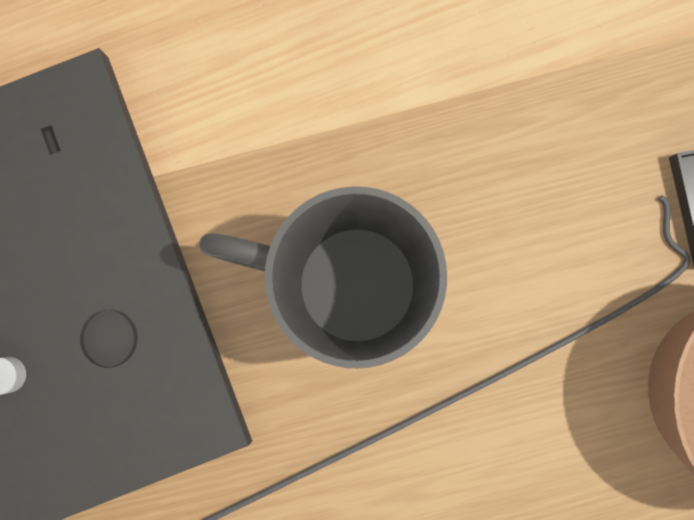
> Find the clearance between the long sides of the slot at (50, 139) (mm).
6
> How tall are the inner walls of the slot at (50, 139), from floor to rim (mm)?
6
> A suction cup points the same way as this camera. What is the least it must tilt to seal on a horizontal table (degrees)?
5
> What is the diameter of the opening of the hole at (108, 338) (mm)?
29
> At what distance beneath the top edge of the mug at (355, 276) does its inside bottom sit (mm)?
72
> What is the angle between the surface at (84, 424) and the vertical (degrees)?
90
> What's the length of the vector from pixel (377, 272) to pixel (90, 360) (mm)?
150
